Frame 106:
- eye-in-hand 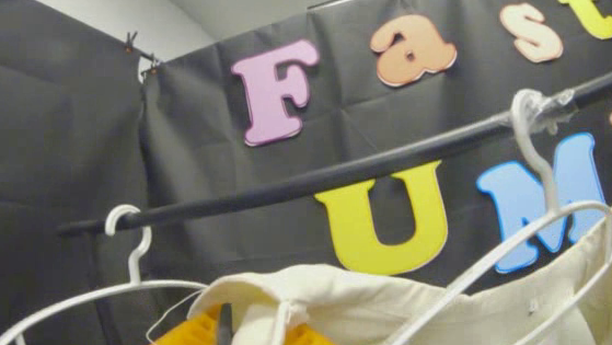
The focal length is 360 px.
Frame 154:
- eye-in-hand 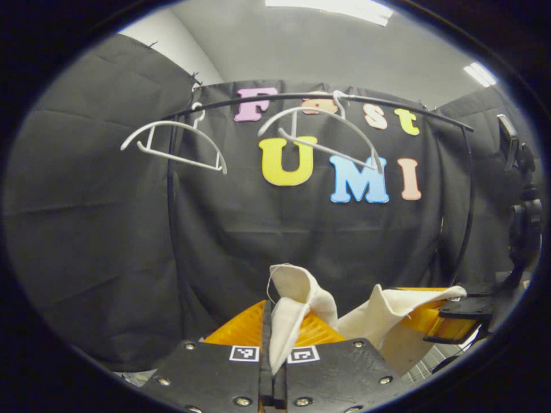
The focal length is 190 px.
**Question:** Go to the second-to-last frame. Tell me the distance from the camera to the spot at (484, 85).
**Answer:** 82.2 cm

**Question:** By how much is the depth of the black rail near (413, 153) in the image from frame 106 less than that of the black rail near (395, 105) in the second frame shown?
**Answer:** 9.5 cm

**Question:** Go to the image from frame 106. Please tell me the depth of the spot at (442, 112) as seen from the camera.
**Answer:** 85.9 cm

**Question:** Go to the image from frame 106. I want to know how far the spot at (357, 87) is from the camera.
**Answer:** 97.3 cm

